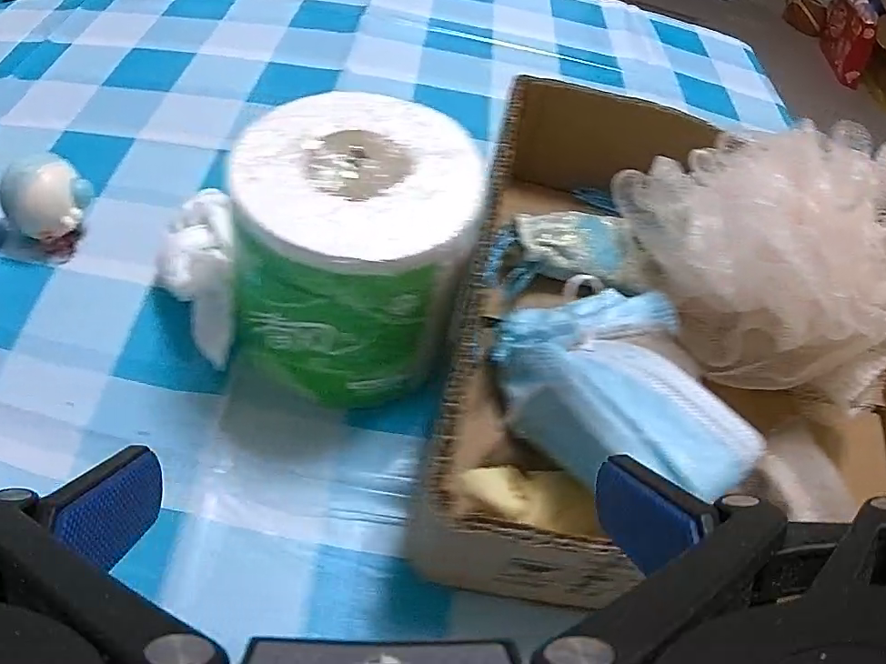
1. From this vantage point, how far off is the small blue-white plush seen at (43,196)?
approximately 31.1 cm
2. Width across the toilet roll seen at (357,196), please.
approximately 8.5 cm
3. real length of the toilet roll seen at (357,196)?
approximately 13.1 cm
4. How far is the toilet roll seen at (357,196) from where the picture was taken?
approximately 23.7 cm
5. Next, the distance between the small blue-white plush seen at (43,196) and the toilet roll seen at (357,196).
approximately 17.9 cm
